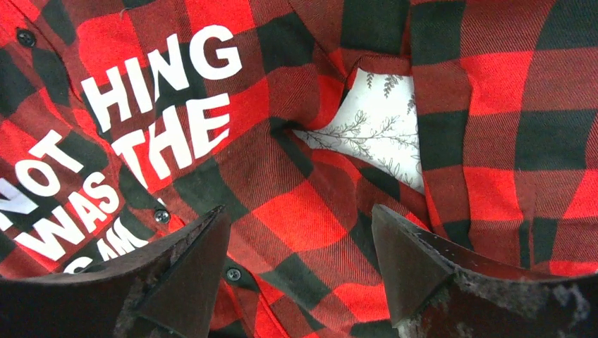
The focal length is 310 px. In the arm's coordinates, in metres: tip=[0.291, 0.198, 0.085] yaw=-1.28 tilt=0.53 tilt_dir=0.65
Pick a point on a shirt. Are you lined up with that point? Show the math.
Shirt: at (152, 117)
Going straight down, the gripper lands at: (303, 201)
Gap right in the picture ≈ -0.101 m
Gap up in the picture ≈ 0.035 m
Picture right, in the arm's axes = (cos(yaw), sin(yaw)) = (cos(-1.28), sin(-1.28)) = (0.287, -0.958)
Picture up, in the arm's axes = (-sin(yaw), cos(yaw)) = (0.958, 0.287)
Move = gap right × picture right + gap up × picture up = -0.101 × (0.287, -0.958) + 0.035 × (0.958, 0.287) = (0.005, 0.107) m
Target = tip + move = (0.291, 0.198) + (0.005, 0.107) = (0.296, 0.305) m
Length of the move = √(0.005² + 0.107²) = 0.107 m
Lined up (within 0.02 m)? 0.107 ≥ 0.02, so no
